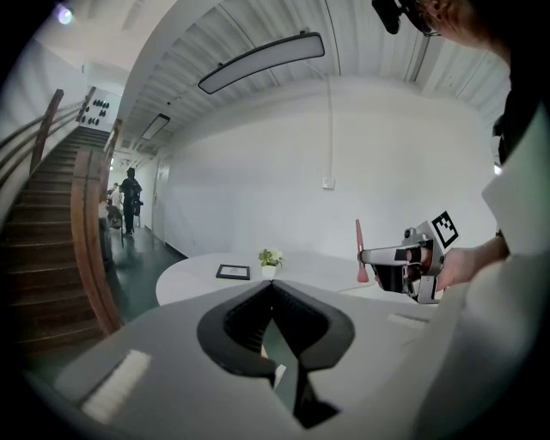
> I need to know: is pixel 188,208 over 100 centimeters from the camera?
Yes
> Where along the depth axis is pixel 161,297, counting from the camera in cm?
32.2
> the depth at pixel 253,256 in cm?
82.2
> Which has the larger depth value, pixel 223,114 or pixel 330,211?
pixel 223,114
